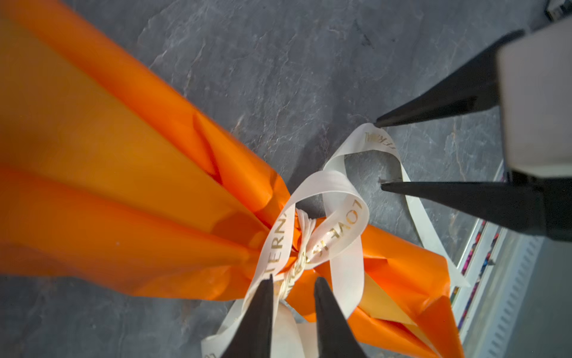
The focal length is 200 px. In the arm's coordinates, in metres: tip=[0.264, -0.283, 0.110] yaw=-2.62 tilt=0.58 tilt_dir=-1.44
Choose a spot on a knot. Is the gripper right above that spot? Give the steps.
Knot: pixel (295, 272)
Going straight down, the gripper lands at: (275, 269)
Error right in the image ≈ 0.014 m
Error up in the image ≈ -0.006 m
Image right, in the arm's axes = (cos(yaw), sin(yaw)) = (cos(-2.62), sin(-2.62)) = (-0.867, -0.498)
Image up, in the arm's axes = (-sin(yaw), cos(yaw)) = (0.498, -0.867)
Move = error right * image right + error up * image up = 0.014 * (-0.867, -0.498) + (-0.006) * (0.498, -0.867) = (-0.015, -0.002) m
Target = tip + move = (0.264, -0.283) + (-0.015, -0.002) = (0.249, -0.285) m
Length of the move = sqrt((-0.015)^2 + (-0.002)^2) = 0.015 m
Lined up (within 0.02 m)? 0.015 < 0.02, so yes
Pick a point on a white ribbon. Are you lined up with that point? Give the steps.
White ribbon: pixel (332, 242)
Going straight down, the gripper lands at: (275, 269)
Error right in the image ≈ 0.041 m
Error up in the image ≈ 0.011 m
Image right, in the arm's axes = (cos(yaw), sin(yaw)) = (cos(-2.62), sin(-2.62)) = (-0.867, -0.498)
Image up, in the arm's axes = (-sin(yaw), cos(yaw)) = (0.498, -0.867)
Move = error right * image right + error up * image up = 0.041 * (-0.867, -0.498) + 0.011 * (0.498, -0.867) = (-0.030, -0.030) m
Target = tip + move = (0.264, -0.283) + (-0.030, -0.030) = (0.234, -0.313) m
Length of the move = sqrt((-0.030)^2 + (-0.030)^2) = 0.042 m
Lined up (within 0.02 m)? 0.042 >= 0.02, so no
